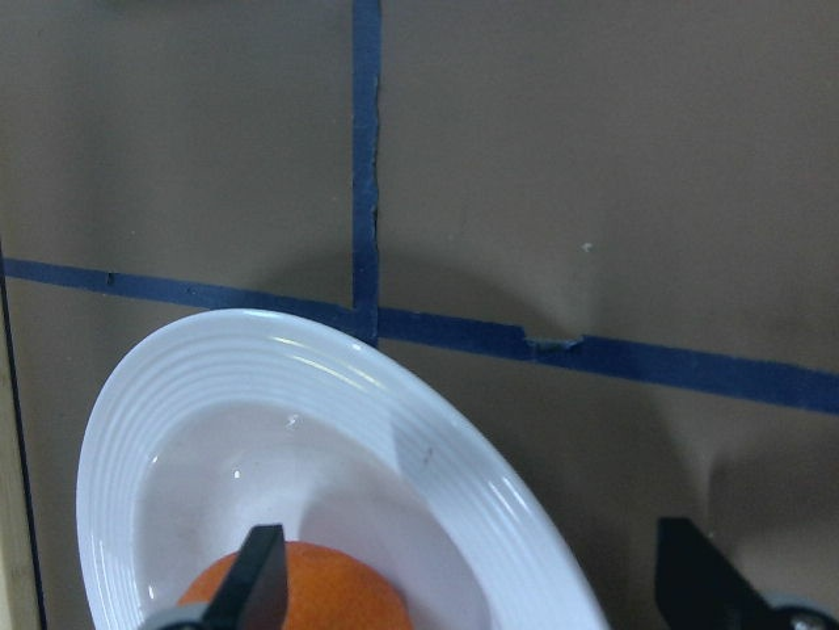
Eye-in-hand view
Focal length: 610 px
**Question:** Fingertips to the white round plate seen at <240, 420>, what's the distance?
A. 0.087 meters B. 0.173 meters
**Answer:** A

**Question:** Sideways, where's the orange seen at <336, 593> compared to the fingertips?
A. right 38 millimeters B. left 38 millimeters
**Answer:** B

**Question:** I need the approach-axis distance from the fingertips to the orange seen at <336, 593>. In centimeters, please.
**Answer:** 1.6 centimeters

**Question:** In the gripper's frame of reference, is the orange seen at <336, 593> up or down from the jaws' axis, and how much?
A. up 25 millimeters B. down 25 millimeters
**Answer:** B

